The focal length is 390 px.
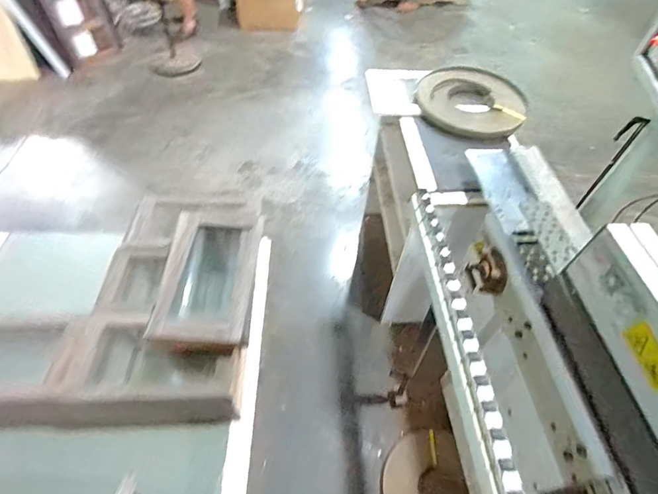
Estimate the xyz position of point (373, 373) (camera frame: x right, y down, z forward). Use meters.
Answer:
(0.192, 0.542, 1.661)

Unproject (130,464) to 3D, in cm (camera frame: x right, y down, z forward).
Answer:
(-73.3, 80.4, 142.7)

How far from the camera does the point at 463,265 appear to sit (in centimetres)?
126.6

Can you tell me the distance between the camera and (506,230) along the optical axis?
104.9 centimetres

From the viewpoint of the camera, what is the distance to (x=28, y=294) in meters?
1.800

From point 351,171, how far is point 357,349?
1.144 meters

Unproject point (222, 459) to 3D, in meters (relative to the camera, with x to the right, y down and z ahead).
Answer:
(-0.374, 0.750, 1.361)

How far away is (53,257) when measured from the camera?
1880 millimetres

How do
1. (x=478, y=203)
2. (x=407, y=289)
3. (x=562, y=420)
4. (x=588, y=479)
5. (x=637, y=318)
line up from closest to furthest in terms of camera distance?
1. (x=637, y=318)
2. (x=588, y=479)
3. (x=562, y=420)
4. (x=478, y=203)
5. (x=407, y=289)

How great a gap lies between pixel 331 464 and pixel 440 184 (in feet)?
3.549

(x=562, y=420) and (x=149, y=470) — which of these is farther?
(x=149, y=470)

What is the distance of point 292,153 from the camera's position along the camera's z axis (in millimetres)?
2477

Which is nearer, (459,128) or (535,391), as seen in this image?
(535,391)

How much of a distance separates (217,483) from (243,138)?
1.970 m

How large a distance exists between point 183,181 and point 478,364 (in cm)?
205.6

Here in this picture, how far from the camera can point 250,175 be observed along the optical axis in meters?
2.372

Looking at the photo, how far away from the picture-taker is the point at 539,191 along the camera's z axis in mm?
1132

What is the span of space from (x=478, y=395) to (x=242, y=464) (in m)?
0.960

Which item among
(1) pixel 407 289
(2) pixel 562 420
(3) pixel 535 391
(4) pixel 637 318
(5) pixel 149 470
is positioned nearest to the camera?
(4) pixel 637 318

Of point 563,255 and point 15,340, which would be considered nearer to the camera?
point 563,255

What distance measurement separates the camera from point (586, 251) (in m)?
0.784

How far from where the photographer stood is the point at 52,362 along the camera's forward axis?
4.092 feet

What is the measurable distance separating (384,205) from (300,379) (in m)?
0.825
